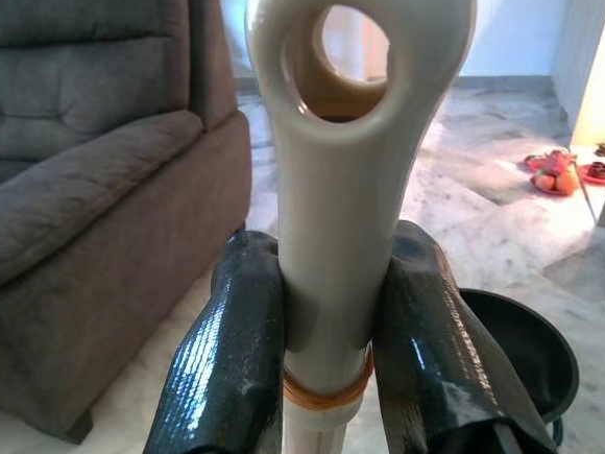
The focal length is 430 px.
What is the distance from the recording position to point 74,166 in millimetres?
839

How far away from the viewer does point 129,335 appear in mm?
940

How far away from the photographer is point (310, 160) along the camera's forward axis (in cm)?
6.4

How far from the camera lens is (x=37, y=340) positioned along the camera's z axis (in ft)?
2.527

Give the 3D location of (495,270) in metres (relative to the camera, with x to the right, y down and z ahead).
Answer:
(0.567, 0.129, 1.252)

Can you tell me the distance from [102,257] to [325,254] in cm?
85.7

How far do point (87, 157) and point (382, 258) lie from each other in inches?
36.37

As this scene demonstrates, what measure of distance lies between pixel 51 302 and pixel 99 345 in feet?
0.463

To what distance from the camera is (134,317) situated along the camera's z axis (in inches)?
36.85

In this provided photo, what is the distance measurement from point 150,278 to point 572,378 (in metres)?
0.830

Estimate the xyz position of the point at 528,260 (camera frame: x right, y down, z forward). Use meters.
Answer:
(0.676, 0.100, 1.277)

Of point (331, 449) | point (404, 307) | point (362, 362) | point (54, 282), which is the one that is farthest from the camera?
point (54, 282)

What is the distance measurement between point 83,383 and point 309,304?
3.058 ft

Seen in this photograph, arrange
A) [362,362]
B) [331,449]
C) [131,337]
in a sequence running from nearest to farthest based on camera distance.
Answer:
[362,362] < [331,449] < [131,337]

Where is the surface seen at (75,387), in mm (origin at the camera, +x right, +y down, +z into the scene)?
(-451, 319, 829)

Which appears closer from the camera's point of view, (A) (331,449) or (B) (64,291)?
(A) (331,449)

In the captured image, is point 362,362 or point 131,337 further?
point 131,337

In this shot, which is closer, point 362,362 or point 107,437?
point 362,362

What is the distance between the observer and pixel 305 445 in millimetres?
116

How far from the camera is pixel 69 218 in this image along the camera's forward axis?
78.0cm

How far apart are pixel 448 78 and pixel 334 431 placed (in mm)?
96

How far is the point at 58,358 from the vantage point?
0.794 m

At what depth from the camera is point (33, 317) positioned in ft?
2.501
